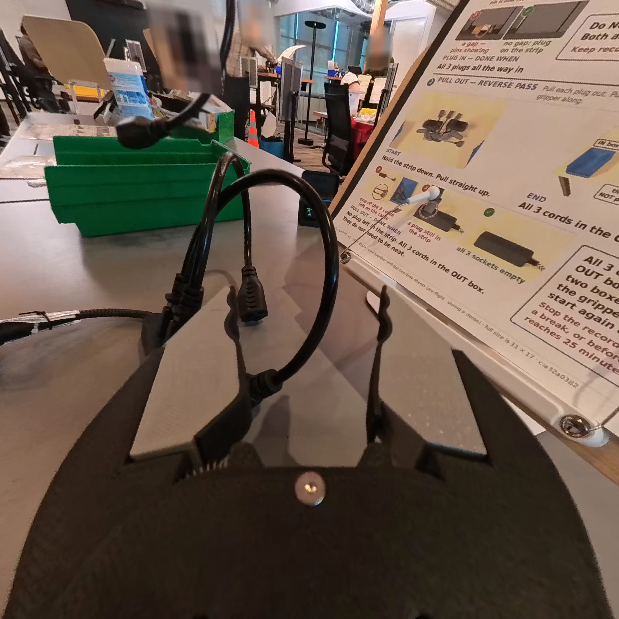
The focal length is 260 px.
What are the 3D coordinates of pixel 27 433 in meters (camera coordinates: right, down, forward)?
(-0.205, 0.090, 0.189)

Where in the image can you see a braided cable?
(100,314)

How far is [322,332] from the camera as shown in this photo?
0.481 feet

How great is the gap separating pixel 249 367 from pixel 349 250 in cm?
15.3

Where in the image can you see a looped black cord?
[332, 268]

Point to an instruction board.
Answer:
[502, 167]

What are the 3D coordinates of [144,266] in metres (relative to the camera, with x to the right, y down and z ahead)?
(-0.231, -0.061, 0.364)

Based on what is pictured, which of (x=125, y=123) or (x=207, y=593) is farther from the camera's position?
(x=125, y=123)

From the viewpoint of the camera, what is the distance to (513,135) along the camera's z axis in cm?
18.8

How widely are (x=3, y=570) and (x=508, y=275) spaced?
34.3cm

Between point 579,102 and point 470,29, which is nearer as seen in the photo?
point 579,102

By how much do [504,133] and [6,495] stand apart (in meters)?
0.41

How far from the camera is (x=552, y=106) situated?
0.575 feet

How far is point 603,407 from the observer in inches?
5.48

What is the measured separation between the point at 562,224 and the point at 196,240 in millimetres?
240

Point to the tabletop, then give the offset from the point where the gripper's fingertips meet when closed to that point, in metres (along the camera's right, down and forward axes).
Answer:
(83, 267), offset (-0.300, -0.041, 0.192)

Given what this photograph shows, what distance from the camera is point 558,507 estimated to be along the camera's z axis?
51 millimetres

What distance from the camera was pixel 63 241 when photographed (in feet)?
1.28

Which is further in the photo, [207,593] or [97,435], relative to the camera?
[97,435]

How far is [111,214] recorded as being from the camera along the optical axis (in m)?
0.40

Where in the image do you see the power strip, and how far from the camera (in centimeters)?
(152, 329), 22.9 centimeters

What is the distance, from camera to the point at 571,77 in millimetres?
171
